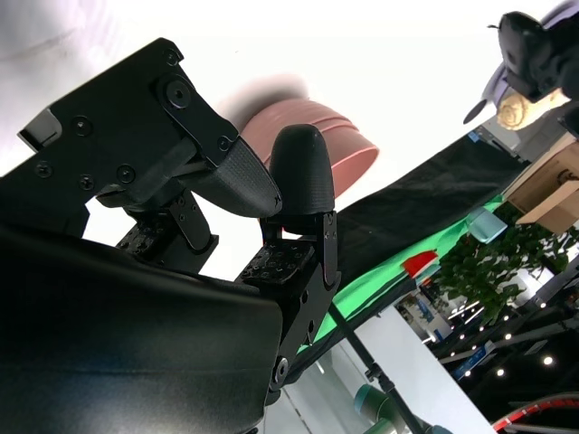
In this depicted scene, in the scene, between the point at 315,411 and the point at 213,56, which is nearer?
the point at 213,56

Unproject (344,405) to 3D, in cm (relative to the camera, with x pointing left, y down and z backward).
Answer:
(-24.6, 87.5, -166.4)

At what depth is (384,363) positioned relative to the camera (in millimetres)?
1870

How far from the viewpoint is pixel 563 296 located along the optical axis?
457.3 cm

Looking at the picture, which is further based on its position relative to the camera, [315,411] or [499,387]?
[499,387]

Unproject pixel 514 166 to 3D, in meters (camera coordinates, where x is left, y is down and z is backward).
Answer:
(-0.637, -0.151, -1.012)

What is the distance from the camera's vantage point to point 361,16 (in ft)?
0.983

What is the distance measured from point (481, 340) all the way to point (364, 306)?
15.853 feet

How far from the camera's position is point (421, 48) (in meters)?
0.396

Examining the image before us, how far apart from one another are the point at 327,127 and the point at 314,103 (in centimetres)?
3.0

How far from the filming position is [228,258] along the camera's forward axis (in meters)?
0.510

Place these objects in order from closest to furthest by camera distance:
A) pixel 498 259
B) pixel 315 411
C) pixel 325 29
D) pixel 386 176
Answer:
pixel 325 29 → pixel 386 176 → pixel 315 411 → pixel 498 259

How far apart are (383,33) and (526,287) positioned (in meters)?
5.150

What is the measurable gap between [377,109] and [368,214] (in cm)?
48.0

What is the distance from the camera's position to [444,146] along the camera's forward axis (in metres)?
0.739

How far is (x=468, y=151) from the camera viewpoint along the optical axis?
98.5cm

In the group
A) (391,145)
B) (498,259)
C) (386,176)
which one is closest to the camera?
(391,145)

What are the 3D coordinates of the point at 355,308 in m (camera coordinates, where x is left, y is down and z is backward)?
(-0.200, 0.283, -1.130)

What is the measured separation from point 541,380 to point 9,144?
19.683 ft

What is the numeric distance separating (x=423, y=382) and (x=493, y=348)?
3.933 meters

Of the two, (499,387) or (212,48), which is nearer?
(212,48)

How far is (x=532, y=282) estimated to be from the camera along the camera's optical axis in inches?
175.58

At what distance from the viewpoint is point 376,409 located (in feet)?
3.987
